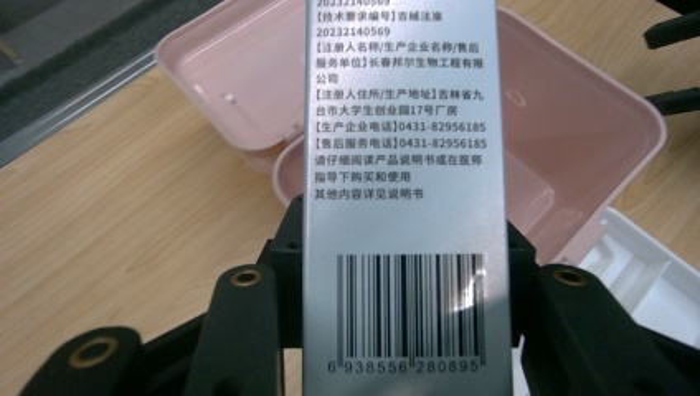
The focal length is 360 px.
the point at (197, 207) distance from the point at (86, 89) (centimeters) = 110.6
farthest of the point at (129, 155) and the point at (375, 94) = point at (129, 155)
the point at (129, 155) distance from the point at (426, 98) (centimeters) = 38.0
